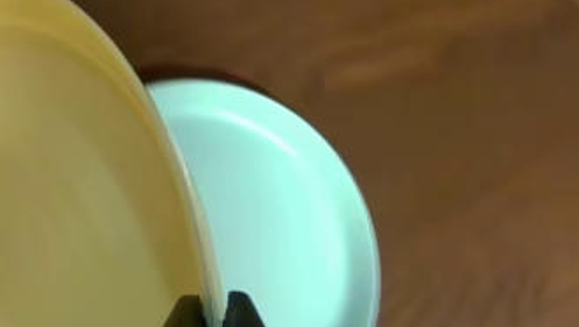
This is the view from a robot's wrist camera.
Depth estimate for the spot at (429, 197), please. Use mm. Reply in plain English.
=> The spot at (429, 197) is at a depth of 383mm.
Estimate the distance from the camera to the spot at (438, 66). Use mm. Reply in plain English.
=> The range from the camera to the spot at (438, 66) is 417mm.
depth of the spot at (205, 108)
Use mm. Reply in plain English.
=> Measured from the camera, the spot at (205, 108) is 325mm away.
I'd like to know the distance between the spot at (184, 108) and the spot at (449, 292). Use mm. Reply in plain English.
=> In the real scene, the spot at (184, 108) and the spot at (449, 292) are separated by 196mm, point to point.
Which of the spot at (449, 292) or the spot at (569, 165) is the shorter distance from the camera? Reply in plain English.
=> The spot at (449, 292) and the spot at (569, 165) differ in depth, and the closer of them is the spot at (449, 292).
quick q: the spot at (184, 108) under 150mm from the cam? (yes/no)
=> no
